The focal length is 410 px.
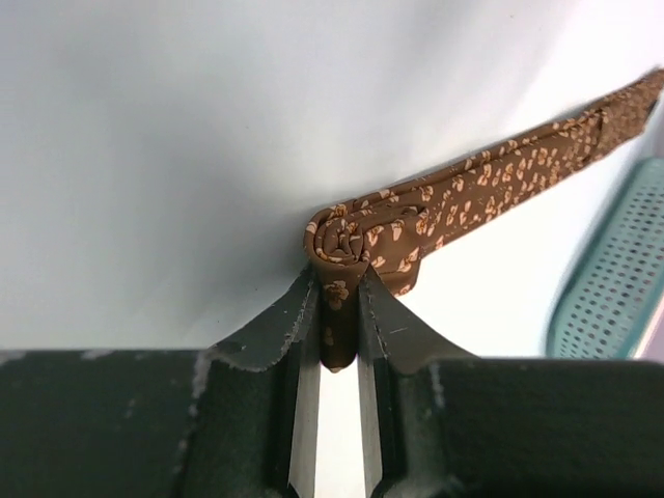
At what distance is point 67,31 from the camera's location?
7.8cm

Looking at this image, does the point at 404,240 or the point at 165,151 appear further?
the point at 404,240

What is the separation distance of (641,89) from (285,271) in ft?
1.049

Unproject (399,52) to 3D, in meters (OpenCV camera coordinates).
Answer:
(0.023, -0.071, 0.144)

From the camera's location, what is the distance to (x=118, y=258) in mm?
98

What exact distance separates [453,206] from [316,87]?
0.277 ft

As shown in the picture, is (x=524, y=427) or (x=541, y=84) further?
(x=541, y=84)

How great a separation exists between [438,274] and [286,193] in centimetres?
10.8

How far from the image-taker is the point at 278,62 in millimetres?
112

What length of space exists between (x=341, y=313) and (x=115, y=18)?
92 mm

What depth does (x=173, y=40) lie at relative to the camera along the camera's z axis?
9.2 cm

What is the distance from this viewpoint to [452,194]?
6.88 inches

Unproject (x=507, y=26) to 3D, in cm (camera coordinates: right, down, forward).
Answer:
(8.1, -10.6, 18.9)

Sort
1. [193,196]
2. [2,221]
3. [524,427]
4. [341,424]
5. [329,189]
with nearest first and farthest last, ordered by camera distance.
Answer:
[524,427] < [2,221] < [193,196] < [329,189] < [341,424]

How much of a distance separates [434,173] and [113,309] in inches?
5.08

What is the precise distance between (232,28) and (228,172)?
0.036 meters

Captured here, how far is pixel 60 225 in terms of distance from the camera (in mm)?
87

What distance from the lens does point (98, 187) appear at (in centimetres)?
9.0

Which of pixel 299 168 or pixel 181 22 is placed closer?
pixel 181 22

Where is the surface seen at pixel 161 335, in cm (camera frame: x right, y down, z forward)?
(-4.9, 2.3, 11.2)

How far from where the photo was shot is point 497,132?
0.208m

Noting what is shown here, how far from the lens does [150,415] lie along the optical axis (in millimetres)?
31

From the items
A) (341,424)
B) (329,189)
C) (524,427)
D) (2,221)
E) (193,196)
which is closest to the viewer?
(524,427)
